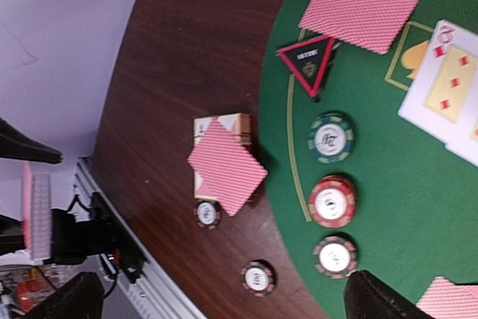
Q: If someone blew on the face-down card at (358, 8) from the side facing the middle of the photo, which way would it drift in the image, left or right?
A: Right.
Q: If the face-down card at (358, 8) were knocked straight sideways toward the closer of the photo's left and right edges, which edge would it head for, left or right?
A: Right.
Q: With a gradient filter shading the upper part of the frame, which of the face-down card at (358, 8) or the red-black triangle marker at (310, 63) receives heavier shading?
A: The face-down card.
